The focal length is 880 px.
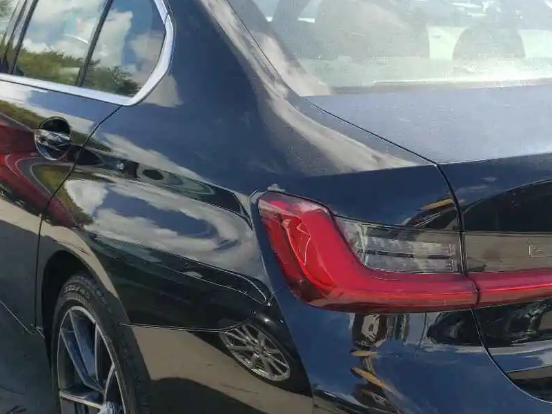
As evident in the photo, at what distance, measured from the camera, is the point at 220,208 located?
1.89 meters

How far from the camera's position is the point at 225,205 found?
1877 millimetres

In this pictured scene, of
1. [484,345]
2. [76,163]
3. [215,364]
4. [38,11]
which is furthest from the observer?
[38,11]

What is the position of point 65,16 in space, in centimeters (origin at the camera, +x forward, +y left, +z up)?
(304, 67, 61)

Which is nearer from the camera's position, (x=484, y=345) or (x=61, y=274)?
(x=484, y=345)

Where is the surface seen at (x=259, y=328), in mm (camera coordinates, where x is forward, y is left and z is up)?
(1765, 34, -242)

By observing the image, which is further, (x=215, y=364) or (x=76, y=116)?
(x=76, y=116)

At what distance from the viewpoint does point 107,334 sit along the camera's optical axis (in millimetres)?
2338

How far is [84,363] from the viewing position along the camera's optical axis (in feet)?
8.64

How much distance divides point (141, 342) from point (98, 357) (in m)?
0.40

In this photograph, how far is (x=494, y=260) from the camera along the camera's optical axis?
5.26 feet

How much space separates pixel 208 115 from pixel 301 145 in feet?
1.14

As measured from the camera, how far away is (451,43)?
245 centimetres

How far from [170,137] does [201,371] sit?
56 centimetres

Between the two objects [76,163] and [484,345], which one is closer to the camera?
[484,345]

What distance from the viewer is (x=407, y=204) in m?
1.60

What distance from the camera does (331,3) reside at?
8.06ft

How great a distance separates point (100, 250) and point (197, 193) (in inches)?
18.4

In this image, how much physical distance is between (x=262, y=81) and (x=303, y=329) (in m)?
0.63

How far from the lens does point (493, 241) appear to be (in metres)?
1.60

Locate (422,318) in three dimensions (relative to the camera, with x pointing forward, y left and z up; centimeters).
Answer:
(160, -27, -20)

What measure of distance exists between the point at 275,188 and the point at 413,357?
43 cm

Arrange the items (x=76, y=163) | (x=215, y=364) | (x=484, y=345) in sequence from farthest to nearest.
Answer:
(x=76, y=163)
(x=215, y=364)
(x=484, y=345)
